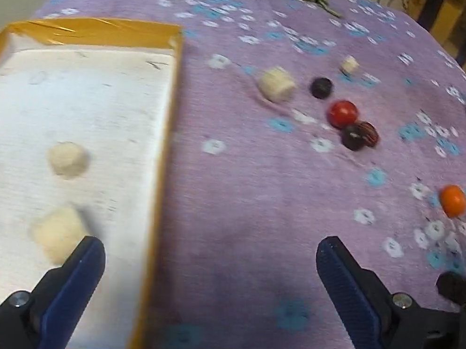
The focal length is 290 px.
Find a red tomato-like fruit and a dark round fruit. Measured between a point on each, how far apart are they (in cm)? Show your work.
Red tomato-like fruit: at (343, 112), depth ~ 25.6 cm
Dark round fruit: at (320, 87), depth ~ 28.8 cm
Gap in the image plane ~ 3.4 cm
Depth gap = 28.8 - 25.6 = 3.2 cm
Total distance = sqrt(gap in the image plane**2 + depth gap**2) = sqrt(3.4**2 + 3.2**2) = 4.7 cm
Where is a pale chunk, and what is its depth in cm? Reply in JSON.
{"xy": [277, 83], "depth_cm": 26.6}
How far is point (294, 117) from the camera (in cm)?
27.2
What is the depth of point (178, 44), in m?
0.273
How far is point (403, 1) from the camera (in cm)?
112.6
